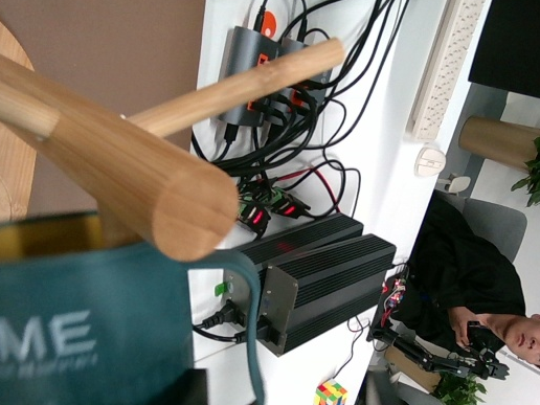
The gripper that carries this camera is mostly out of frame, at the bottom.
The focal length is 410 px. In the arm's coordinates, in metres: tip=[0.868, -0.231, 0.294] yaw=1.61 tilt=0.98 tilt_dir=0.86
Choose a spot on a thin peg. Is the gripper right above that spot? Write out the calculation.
Thin peg: pixel (238, 88)
Going straight down, the gripper lands at: (28, 176)
Offset right in the picture: about 0.032 m
Offset up in the picture: about 0.108 m
Picture right, in the arm's axes = (cos(yaw), sin(yaw)) = (cos(1.61), sin(1.61)) = (-0.039, 0.999)
Picture up, in the arm's axes = (-sin(yaw), cos(yaw)) = (-0.999, -0.039)
Move = offset right * picture right + offset up * picture up = 0.032 * (-0.039, 0.999) + 0.108 * (-0.999, -0.039) = (-0.109, 0.028) m
Goal = tip + move = (0.868, -0.231) + (-0.109, 0.028) = (0.759, -0.203) m
Distance to move = sqrt((-0.109)^2 + 0.028^2) = 0.113 m
Lined up (within 0.02 m)? 0.113 >= 0.02, so no
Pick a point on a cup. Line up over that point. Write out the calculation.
Cup: pixel (69, 340)
Going straight down, the gripper lands at: (28, 176)
Offset right in the picture: about -0.051 m (measured parallel to the ground, though from here the point appears right of the landing spot)
Offset up in the picture: about 0.069 m (measured parallel to the ground, though from here the point appears below the landing spot)
Picture right, in the arm's axes = (cos(yaw), sin(yaw)) = (cos(1.61), sin(1.61)) = (-0.039, 0.999)
Picture up, in the arm's axes = (-sin(yaw), cos(yaw)) = (-0.999, -0.039)
Move = offset right * picture right + offset up * picture up = -0.051 * (-0.039, 0.999) + 0.069 * (-0.999, -0.039) = (-0.067, -0.054) m
Goal = tip + move = (0.868, -0.231) + (-0.067, -0.054) = (0.801, -0.285) m
Distance to move = sqrt((-0.067)^2 + (-0.054)^2) = 0.086 m
Lined up before moving (within 0.02 m)? 0.086 >= 0.02, so no
